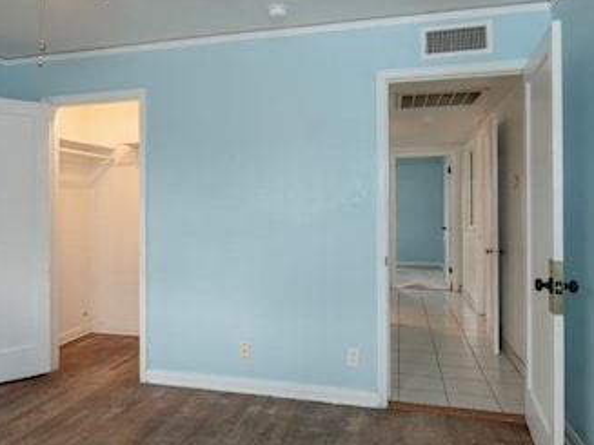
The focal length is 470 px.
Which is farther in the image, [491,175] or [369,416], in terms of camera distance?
[491,175]

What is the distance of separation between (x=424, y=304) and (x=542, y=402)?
428cm

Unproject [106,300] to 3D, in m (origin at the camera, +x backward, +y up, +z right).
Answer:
(-4.67, -0.78, -1.95)

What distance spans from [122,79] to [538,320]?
3.11 metres

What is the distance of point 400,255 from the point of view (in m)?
10.9

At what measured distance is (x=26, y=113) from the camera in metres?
3.34

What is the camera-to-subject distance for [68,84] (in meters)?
3.52

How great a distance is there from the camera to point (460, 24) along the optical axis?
3.01 meters

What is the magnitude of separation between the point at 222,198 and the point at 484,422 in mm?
2157

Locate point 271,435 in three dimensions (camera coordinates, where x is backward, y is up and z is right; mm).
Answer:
(-2747, -1207, -162)

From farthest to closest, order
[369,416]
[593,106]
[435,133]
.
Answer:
[435,133] > [369,416] > [593,106]

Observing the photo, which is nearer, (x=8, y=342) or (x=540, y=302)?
(x=540, y=302)

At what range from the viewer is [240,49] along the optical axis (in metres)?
3.26

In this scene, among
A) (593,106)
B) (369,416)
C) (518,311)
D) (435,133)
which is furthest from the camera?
(435,133)

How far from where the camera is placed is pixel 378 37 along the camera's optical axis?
122 inches

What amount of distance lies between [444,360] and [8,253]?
3.59 m

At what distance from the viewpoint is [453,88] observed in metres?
4.03

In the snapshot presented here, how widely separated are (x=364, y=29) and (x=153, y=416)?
2.80m

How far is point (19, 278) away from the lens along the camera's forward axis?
334cm

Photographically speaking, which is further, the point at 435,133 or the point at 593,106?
the point at 435,133

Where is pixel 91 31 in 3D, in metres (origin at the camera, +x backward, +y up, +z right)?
(-3.10, 1.32, -1.42)

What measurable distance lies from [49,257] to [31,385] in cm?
93

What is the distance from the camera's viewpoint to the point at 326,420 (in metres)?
2.95
